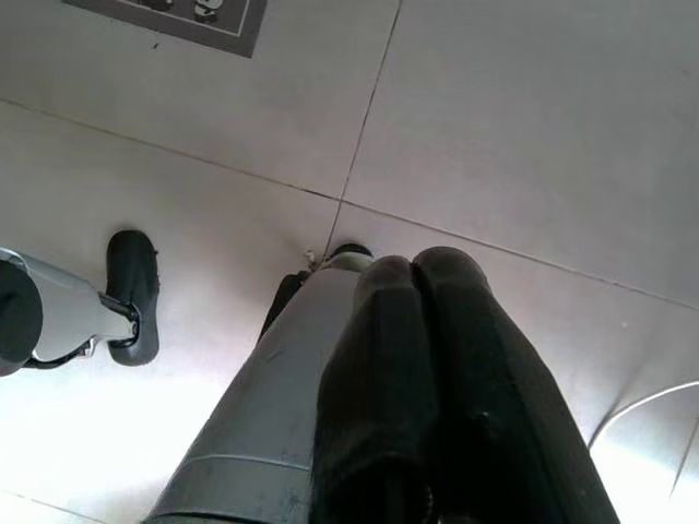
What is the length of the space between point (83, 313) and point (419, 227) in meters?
0.403

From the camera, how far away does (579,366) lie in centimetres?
60.8

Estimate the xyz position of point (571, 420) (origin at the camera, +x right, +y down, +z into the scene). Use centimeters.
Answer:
(3.2, 2.4, 6.4)

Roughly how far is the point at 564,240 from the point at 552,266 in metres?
0.039

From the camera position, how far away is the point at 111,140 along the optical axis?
596 millimetres

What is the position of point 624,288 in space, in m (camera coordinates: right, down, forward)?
(0.375, 0.044, 0.599)

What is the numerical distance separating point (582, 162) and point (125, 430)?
2.425 ft

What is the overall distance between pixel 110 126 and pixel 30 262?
1.021 ft

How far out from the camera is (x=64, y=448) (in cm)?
63.2

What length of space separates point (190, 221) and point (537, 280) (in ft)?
1.580

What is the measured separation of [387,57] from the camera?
57.9 cm

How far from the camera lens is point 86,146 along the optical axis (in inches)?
23.53

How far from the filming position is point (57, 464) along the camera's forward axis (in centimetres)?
63.4

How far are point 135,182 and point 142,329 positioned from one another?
0.201 metres

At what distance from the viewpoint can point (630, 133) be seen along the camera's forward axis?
1.921 feet

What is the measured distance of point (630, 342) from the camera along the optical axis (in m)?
0.604

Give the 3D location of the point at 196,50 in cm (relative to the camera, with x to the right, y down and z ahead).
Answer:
(-20.6, -27.5, 58.3)

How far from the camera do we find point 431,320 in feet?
0.225
